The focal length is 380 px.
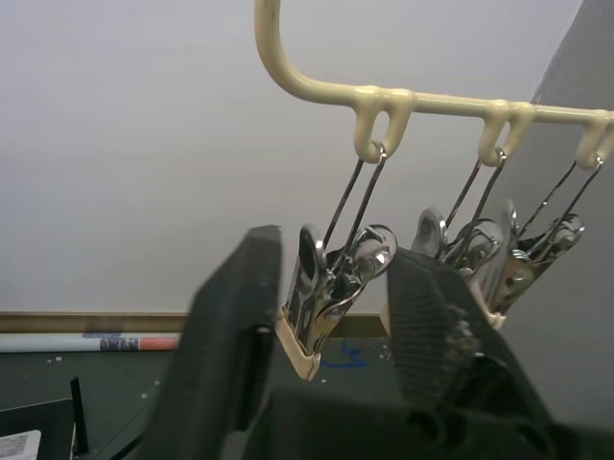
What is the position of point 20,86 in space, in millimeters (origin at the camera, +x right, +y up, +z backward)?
(-494, 244, -637)

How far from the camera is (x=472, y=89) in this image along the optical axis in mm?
828

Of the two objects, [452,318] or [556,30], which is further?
[556,30]

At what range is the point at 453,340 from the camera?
0.07 meters

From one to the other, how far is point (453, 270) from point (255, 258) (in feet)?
0.15

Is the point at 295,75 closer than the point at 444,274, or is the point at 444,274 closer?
the point at 444,274

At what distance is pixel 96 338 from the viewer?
0.92 meters

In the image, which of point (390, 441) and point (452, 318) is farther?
point (452, 318)

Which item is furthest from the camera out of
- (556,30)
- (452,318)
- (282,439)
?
(556,30)

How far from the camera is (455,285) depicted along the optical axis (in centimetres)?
7.9

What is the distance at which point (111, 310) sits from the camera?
0.90 m

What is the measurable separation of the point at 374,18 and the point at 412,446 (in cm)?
79.5

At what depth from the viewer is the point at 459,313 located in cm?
7.2

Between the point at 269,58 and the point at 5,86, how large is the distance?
732 mm

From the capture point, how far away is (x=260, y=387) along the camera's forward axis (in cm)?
7.4

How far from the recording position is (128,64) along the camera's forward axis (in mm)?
658

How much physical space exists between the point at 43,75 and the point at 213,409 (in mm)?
780

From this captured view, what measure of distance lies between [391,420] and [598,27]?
3.103ft

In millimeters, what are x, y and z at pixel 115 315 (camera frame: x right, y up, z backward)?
(-473, -211, -914)

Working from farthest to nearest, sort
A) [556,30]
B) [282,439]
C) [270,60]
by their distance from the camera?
[556,30] → [270,60] → [282,439]

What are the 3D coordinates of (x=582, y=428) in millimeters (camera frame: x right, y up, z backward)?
(42, -30, -57)

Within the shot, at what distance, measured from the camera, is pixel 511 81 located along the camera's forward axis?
0.84m

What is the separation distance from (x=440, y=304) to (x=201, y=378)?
4.7 centimetres
